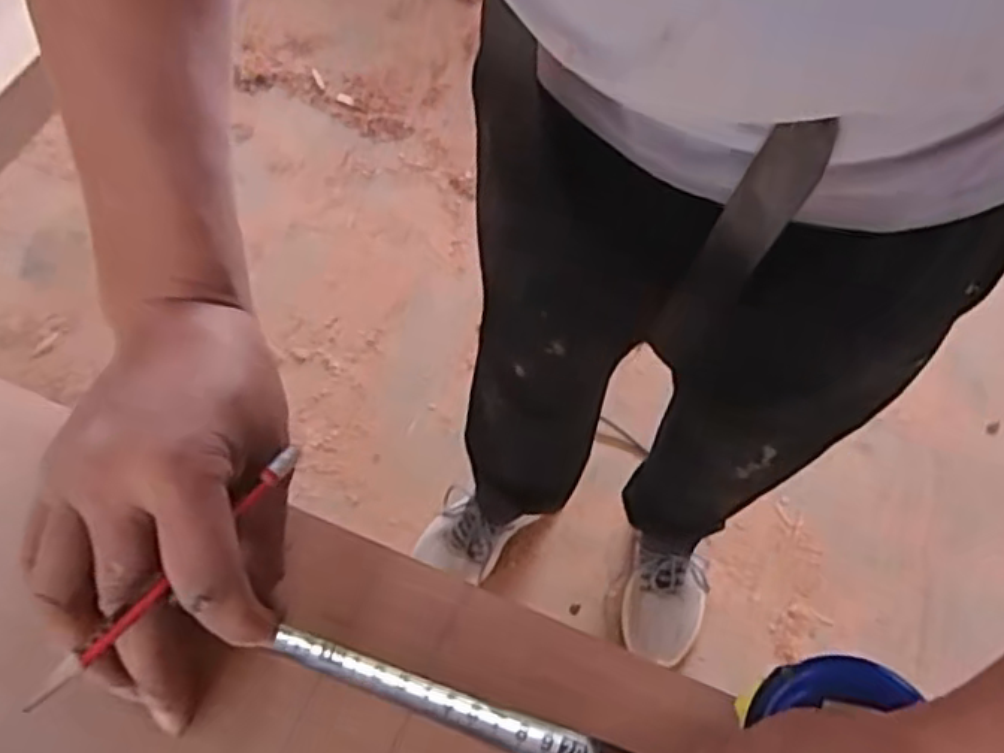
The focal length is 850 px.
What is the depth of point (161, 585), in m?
0.302
